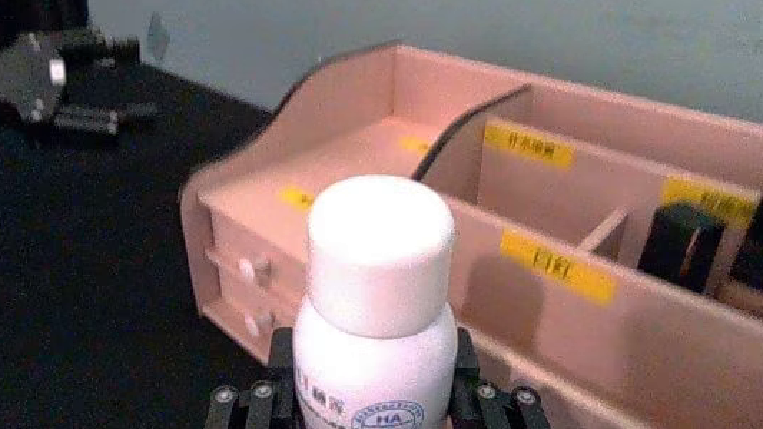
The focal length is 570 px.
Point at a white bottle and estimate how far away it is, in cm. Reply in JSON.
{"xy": [374, 329], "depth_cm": 12.2}
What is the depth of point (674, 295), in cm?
20.6
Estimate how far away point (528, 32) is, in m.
0.423
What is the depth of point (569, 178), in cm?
28.5
